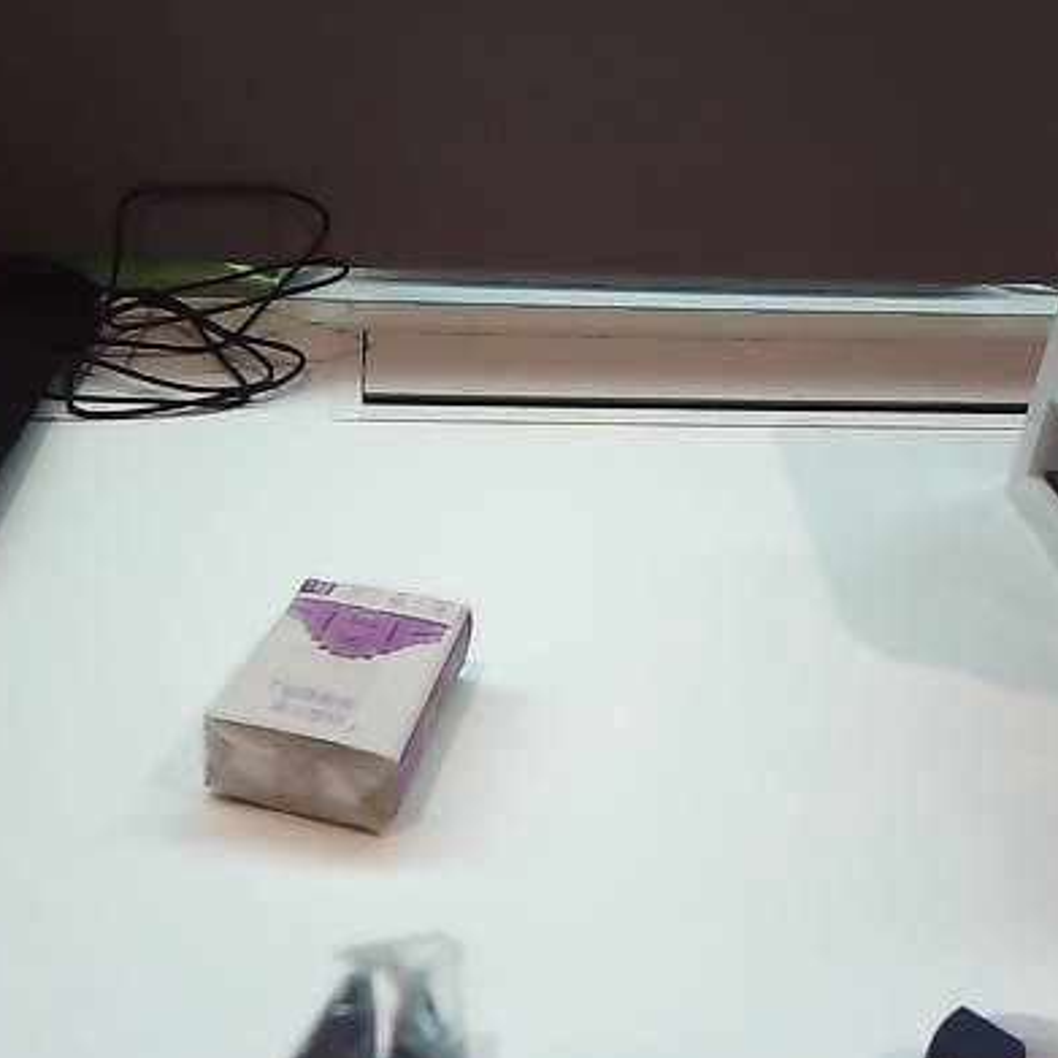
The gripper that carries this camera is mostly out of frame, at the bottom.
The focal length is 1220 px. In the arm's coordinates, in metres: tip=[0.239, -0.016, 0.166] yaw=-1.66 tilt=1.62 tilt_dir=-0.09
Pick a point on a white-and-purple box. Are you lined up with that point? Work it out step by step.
White-and-purple box: pixel (342, 699)
Where the gripper would land if lowered straight down: below the image
Error right in the image ≈ -0.034 m
Error up in the image ≈ 0.211 m
Image right, in the arm's axes = (cos(yaw), sin(yaw)) = (cos(-1.66), sin(-1.66)) = (-0.089, -0.996)
Image up, in the arm's axes = (-sin(yaw), cos(yaw)) = (0.996, -0.089)
Move = error right · image right + error up · image up = -0.034 · (-0.089, -0.996) + 0.211 · (0.996, -0.089) = (0.213, 0.015) m
Target = tip + move = (0.239, -0.016) + (0.213, 0.015) = (0.452, -0.001) m
Distance to move = √(0.213² + 0.015²) = 0.214 m
Lined up (within 0.02 m)? 0.214 ≥ 0.02, so no
